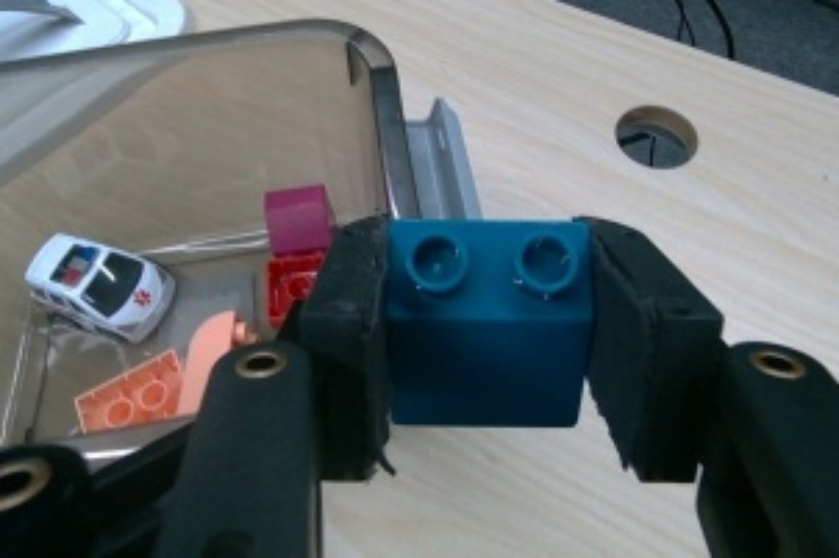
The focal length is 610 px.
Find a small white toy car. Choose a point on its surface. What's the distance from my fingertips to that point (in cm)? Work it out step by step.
Where the fingertips would meet: pixel (480, 259), depth ≈ 11.2 cm
Small white toy car: pixel (95, 284), depth ≈ 29.2 cm
Forward = object depth - fingertip depth = 29.2 - 11.2 = 18.0 cm
Right of the fingertips ≈ -17.2 cm
Down from the fingertips ≈ 2.3 cm
Total distance = √(forward² + right² + down²) = √(18.0² + (-17.2)² + 2.3²) = 25.0 cm
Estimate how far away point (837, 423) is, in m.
0.06
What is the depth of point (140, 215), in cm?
33.8
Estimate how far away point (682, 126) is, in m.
0.38
